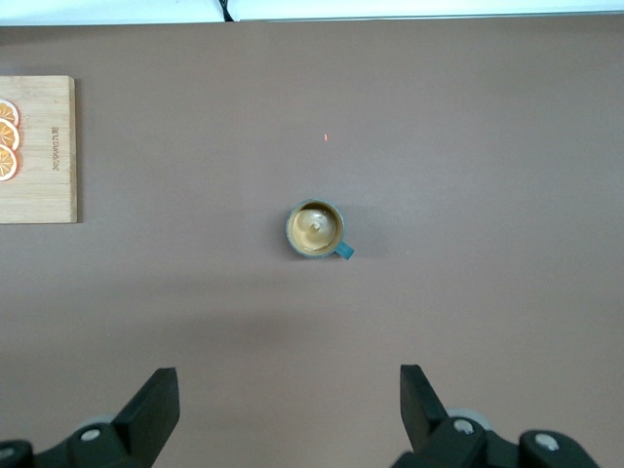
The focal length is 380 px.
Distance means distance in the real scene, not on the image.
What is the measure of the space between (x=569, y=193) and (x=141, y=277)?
0.730m

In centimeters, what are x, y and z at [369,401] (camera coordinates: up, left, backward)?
(-27.9, -9.2, -63.3)

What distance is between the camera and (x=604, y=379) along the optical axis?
0.629 m

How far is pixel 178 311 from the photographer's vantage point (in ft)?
2.074

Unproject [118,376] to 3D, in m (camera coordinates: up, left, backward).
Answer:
(-0.240, 0.333, -0.635)

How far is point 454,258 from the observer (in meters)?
0.628

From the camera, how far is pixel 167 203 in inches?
24.75

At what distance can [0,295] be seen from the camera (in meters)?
0.633

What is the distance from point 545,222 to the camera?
2.051 ft

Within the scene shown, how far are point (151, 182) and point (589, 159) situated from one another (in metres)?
0.731

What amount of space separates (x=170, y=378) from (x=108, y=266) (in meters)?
0.566

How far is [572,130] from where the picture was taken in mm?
622

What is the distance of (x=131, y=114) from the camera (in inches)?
24.64

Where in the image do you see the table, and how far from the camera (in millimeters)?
(290, 400), 634 millimeters

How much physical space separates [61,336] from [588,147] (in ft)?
3.085
